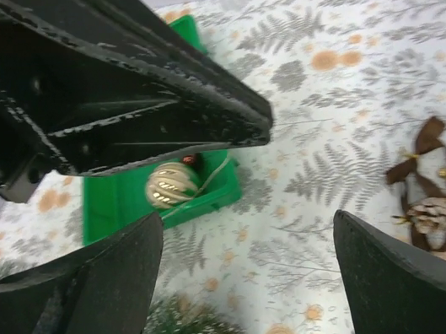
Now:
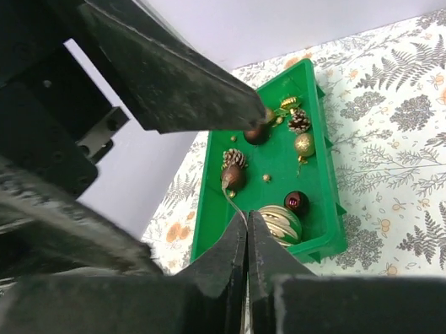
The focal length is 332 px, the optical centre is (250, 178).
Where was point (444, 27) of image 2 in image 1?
[311, 1]
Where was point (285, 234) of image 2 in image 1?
[185, 187]
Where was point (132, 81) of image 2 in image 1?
moved
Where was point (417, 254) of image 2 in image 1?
[300, 195]
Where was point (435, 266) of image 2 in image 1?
[313, 202]
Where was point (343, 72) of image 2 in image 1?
[224, 33]
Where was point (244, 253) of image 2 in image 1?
on the gripper
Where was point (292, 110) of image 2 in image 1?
hidden
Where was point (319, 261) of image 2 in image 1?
[217, 211]
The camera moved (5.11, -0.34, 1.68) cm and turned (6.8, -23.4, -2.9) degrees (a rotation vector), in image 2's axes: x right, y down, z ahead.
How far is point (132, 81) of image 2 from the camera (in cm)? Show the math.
Same point in image 1: it moved, so can't triangulate
Depth by eye: about 13.6 cm
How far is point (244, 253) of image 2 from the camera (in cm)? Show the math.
Same point in image 1: it moves with the camera, so can't triangulate
Depth by eye: about 9.6 cm
